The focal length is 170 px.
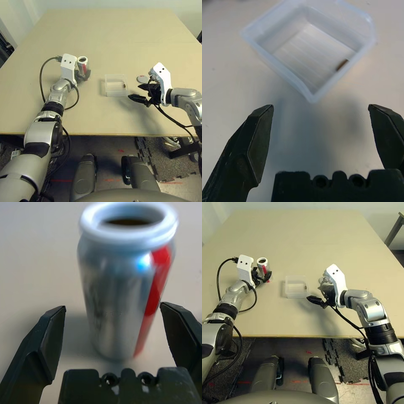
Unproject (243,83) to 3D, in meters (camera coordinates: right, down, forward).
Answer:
(-0.069, -0.021, 0.196)

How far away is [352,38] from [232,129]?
16.8cm

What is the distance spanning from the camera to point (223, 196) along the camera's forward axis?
64 millimetres

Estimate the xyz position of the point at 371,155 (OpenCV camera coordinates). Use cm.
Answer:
(5.9, 4.7, 14.2)

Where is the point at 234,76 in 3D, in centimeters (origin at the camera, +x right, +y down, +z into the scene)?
(-8.2, -2.9, 20.2)

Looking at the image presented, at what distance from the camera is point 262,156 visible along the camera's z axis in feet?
0.325

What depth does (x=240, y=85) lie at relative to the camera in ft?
0.640

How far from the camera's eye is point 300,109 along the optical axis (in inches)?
6.75

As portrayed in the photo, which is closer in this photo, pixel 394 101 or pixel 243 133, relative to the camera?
pixel 243 133

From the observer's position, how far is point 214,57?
0.221 metres

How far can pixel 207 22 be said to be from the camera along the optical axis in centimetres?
25.8

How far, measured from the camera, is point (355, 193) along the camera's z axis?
0.057 metres

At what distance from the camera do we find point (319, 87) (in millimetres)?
178

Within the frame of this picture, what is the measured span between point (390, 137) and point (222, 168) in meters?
0.087

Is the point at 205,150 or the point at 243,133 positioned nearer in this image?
the point at 243,133

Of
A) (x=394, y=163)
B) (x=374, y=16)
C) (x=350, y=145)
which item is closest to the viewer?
(x=394, y=163)

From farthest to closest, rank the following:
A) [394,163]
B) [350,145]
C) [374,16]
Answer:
1. [374,16]
2. [350,145]
3. [394,163]

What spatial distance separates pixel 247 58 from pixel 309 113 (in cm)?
11.0

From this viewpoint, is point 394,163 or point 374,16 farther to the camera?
point 374,16

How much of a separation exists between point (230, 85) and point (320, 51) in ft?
0.375

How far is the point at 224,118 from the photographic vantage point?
0.179m

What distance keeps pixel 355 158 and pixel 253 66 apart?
0.154 m

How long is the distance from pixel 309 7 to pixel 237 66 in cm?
12.1
